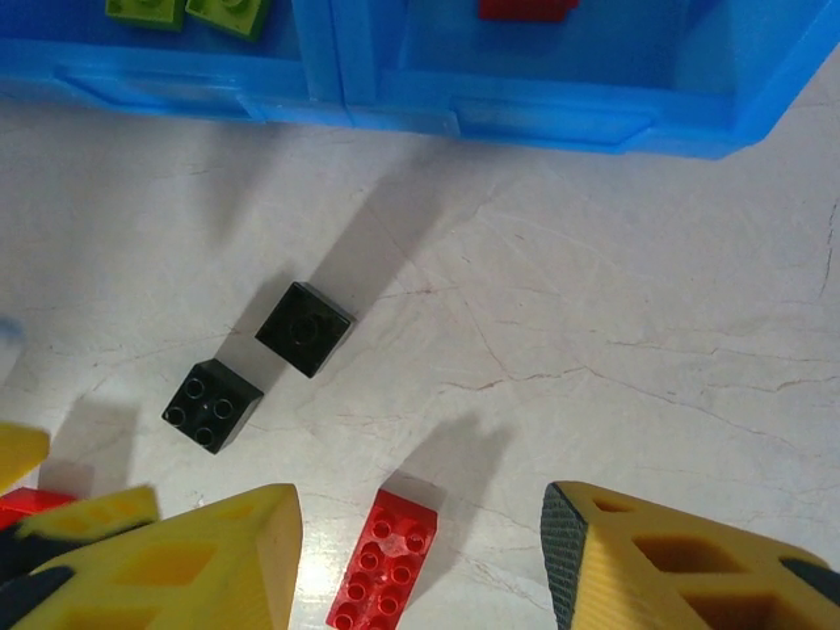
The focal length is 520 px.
### Taking x as the pixel column, increasing rightward, which object would argmax over x return: the red lego at (400, 528) or the lime-green lego at (250, 22)?
the red lego

### On a centred gripper, which side is a bumper pad against the lime-green lego at (250, 22) least needed, left or right?
right

